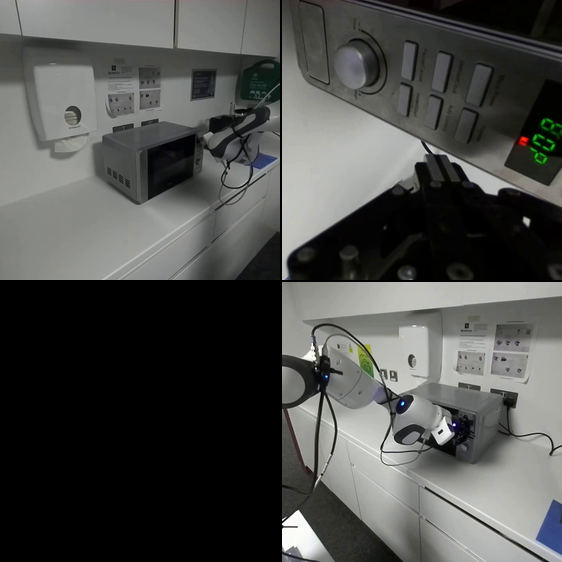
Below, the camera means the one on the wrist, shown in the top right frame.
Can you tell if the spot at x=437, y=63 is more than 9 inches away from the camera?

Nope.

Find the real distance, not the image one, between the lit display at x=555, y=132 and the round knob at x=356, y=65. Measure in inches. Say it as you would aloud.

Five inches.

The spot at x=375, y=144 to the spot at x=358, y=114, how far in inches? Say it as you would aloud.

Four inches.

Length of the straight line joining the spot at x=358, y=57 and the spot at x=437, y=63 in inches? Say it as you would aloud.

Two inches.

